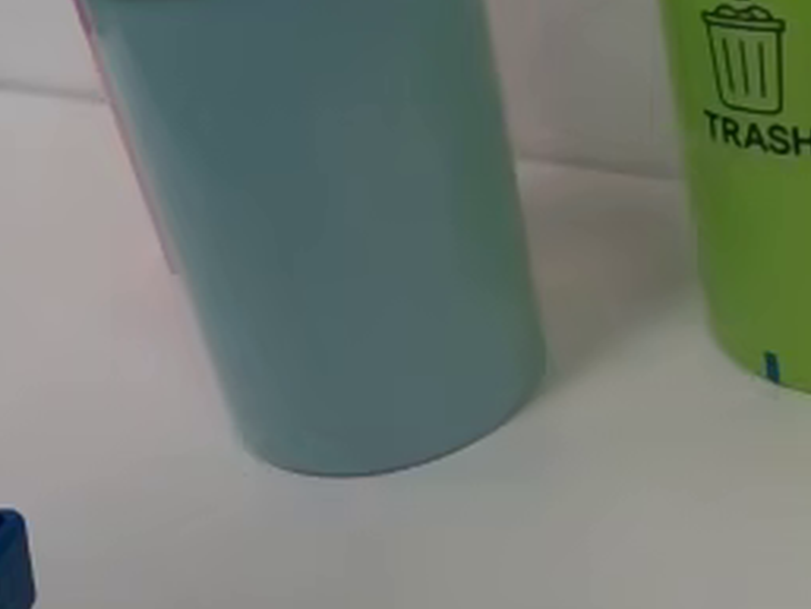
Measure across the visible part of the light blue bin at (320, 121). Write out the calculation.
Real size ≈ 14.4 cm
Edges: (157, 204), (509, 145)
Apparent size = √((509 - 157)² + (204 - 145)²) = 357 px
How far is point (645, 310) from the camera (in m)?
0.60
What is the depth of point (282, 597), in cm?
46.1
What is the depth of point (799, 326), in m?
0.50
